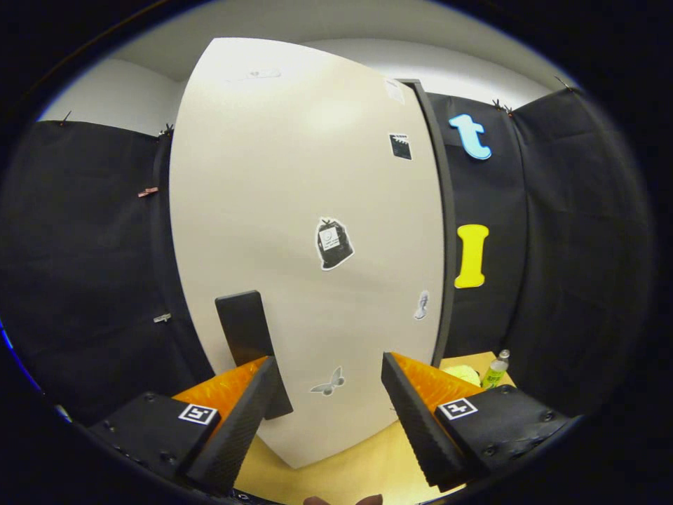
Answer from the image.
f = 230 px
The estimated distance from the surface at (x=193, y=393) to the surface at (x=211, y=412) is 0.027 meters.
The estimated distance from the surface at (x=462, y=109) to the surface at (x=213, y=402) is 1.294 meters.
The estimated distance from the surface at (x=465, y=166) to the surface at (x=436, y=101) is 0.407 meters.
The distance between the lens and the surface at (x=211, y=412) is 0.057 meters.
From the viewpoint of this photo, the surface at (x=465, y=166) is 0.816 meters away.
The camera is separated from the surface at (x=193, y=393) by 0.074 meters.
